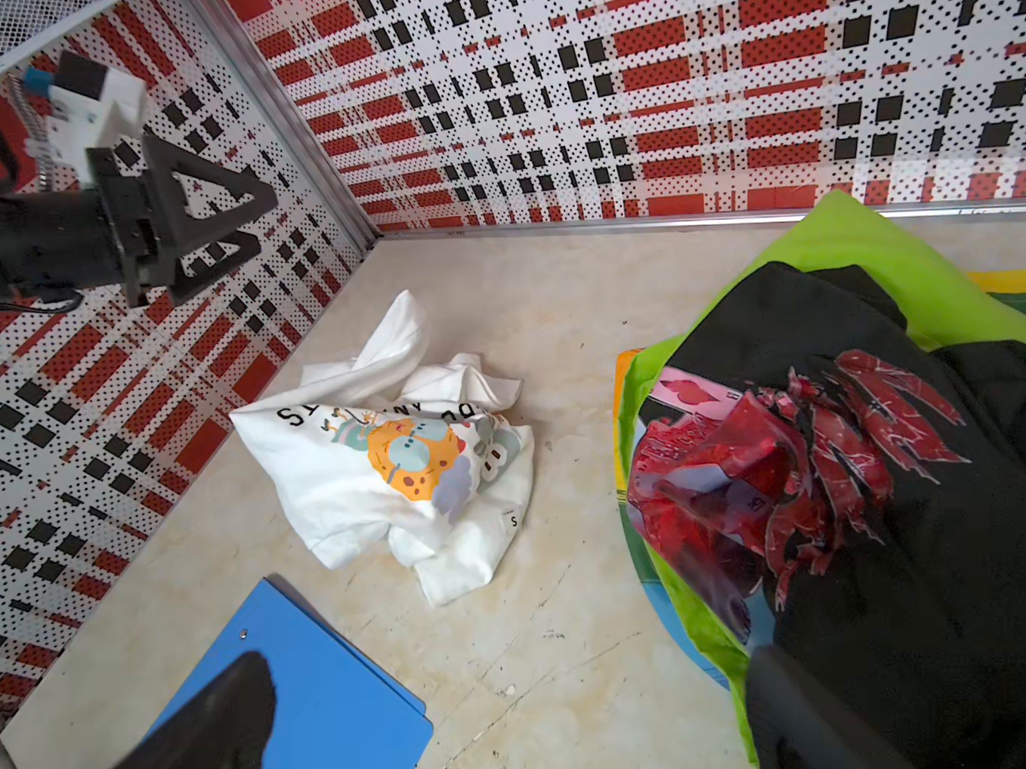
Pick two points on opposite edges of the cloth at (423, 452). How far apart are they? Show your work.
Actual size ≈ 23.3 cm
Endpoints: (302, 538), (519, 385)
Size in the image = √((519 − 302)² + (538 − 385)²) = 266 px
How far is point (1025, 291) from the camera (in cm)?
34.5
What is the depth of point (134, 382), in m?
0.636
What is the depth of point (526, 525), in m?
0.420
